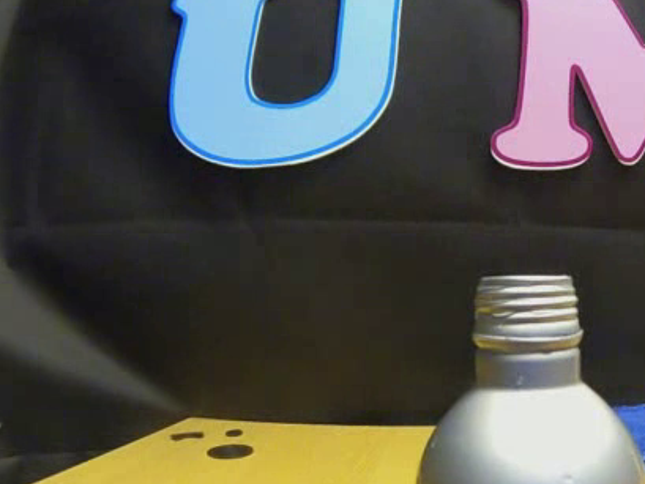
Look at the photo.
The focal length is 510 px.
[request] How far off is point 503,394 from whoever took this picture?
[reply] 11.1 cm.
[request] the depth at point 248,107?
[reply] 61.2 cm.
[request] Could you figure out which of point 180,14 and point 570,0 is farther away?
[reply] Point 180,14.
